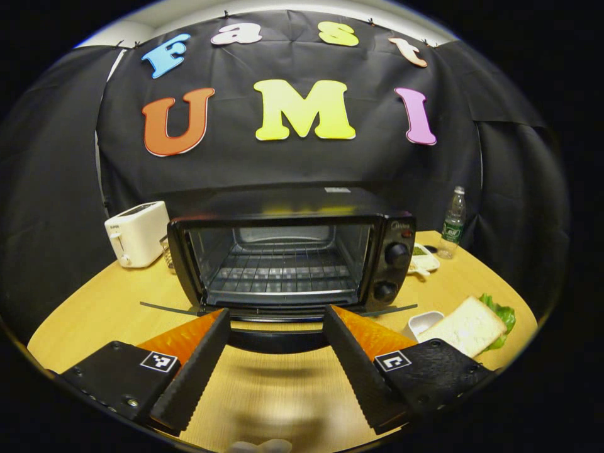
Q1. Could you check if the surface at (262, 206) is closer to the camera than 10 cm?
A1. No

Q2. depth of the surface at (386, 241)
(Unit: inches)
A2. 8.9 in

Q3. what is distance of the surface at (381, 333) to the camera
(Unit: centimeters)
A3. 9.9 cm

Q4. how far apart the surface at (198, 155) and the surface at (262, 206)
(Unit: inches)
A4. 17.8 in

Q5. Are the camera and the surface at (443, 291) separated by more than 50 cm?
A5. No

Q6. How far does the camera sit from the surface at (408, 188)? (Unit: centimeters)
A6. 65.0 cm

